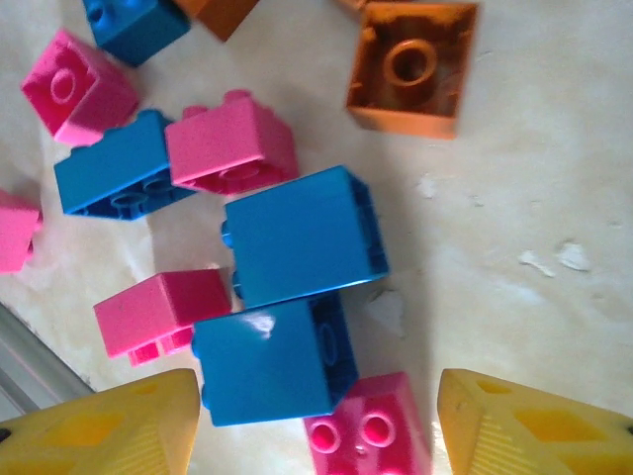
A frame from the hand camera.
What distance is the pink lego at pixel (80, 94) from the robot's fingertips?
=> 142 millimeters
Quick one: gripper-relative move to the blue lego at pixel (117, 178), all three components?
=> 67 millimeters to the left / 35 millimeters up / 57 millimeters forward
what's the side-to-side gap from the fingers to the pink brick at pixel (372, 435)
=> 15 millimeters to the right
